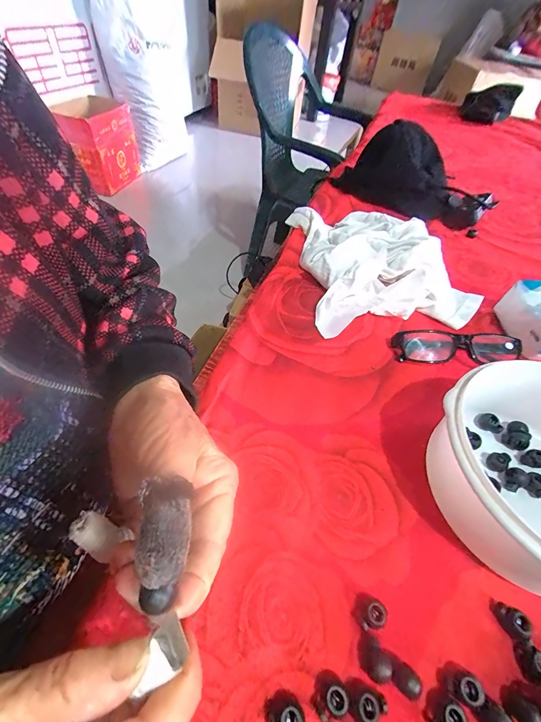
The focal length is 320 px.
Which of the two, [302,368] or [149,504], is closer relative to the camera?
[149,504]

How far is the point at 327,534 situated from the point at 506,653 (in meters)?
0.12

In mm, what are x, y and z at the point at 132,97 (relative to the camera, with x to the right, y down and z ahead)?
(-644, -1226, 1480)

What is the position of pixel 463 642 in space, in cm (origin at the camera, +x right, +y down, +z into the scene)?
(12.2, 17.8, 20.2)

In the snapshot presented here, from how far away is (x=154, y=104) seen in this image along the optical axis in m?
1.55

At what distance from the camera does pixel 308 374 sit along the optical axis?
0.33m

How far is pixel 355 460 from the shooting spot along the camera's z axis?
0.28 metres

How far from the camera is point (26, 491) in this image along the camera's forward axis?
0.577 ft

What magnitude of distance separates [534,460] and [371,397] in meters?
0.15

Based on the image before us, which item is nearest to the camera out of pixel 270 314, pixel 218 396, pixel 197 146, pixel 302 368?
pixel 218 396

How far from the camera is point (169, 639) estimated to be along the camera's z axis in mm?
131

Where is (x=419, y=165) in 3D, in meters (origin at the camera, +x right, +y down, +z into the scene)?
(0.269, -0.354, 0.575)

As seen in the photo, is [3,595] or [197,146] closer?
[3,595]

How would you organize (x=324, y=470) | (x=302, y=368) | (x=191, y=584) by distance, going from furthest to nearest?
(x=302, y=368)
(x=324, y=470)
(x=191, y=584)

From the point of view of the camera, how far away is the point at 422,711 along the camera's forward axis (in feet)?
0.59

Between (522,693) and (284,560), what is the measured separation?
0.494 feet

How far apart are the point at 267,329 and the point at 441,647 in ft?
0.96

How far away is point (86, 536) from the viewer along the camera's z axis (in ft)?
0.51

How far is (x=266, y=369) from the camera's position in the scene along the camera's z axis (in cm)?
32.7

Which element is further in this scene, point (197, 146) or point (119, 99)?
point (197, 146)

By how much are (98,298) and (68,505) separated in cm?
15.2

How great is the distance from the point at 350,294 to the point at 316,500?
0.24m

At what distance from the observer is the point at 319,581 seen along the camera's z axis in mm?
217
